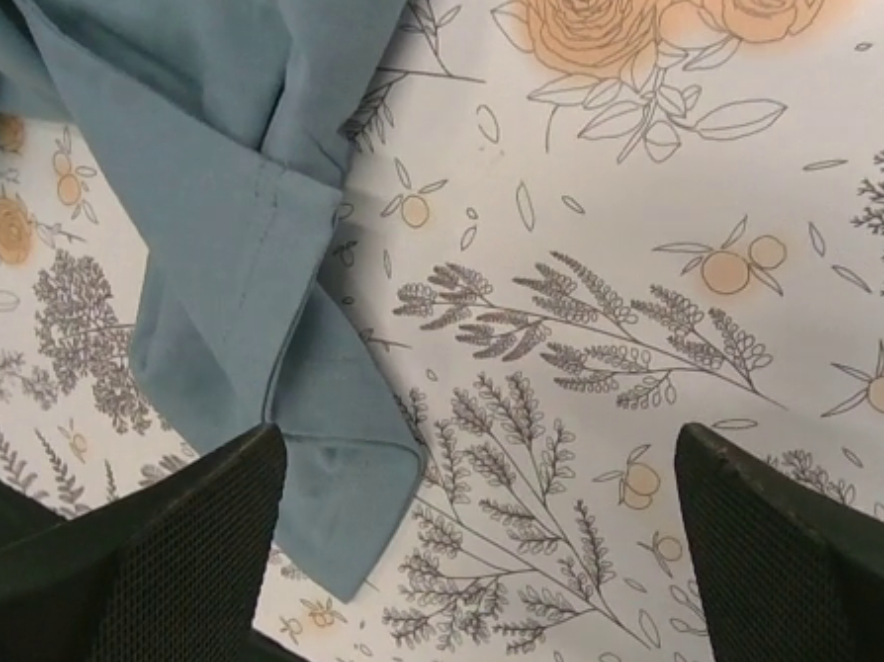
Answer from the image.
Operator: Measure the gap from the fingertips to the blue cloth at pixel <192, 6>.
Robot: Approx. 145 mm.
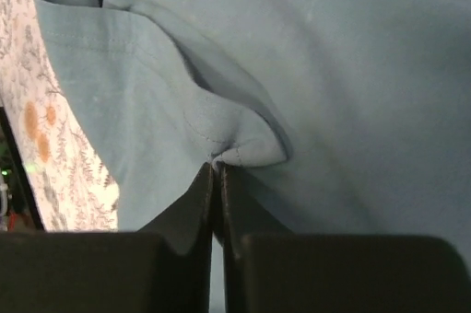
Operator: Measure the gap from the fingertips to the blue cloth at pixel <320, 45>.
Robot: Approx. 63 mm.
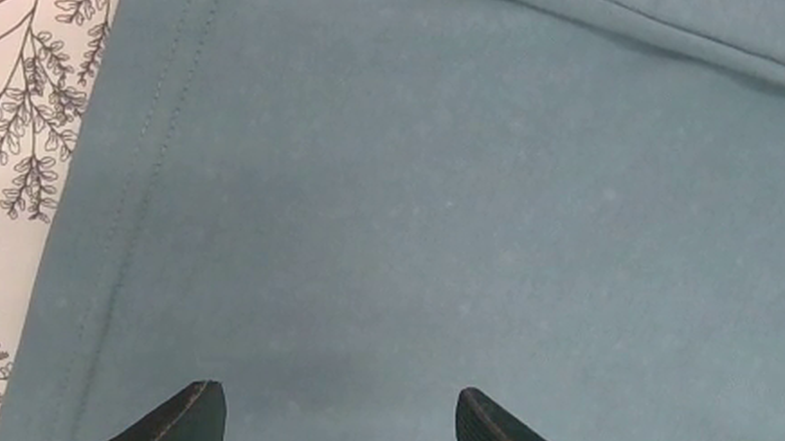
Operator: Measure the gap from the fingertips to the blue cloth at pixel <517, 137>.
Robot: Approx. 96 mm.
